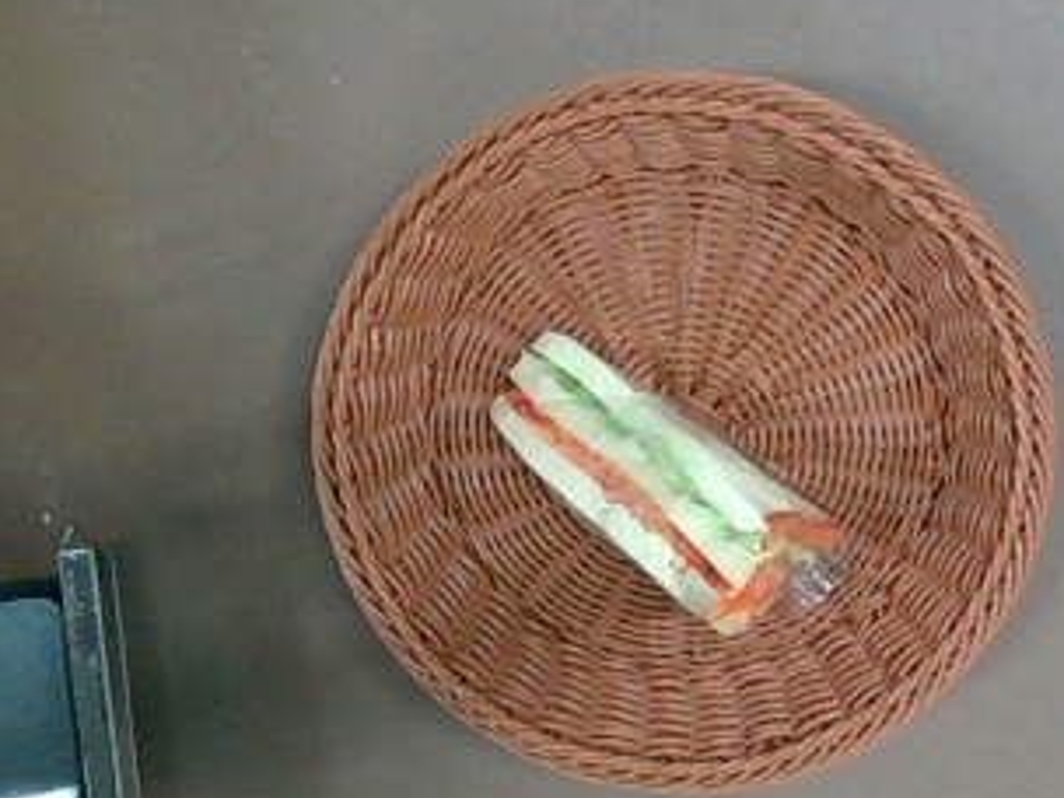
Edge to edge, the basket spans twenty-nine centimetres.
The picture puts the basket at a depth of fifty-six centimetres.
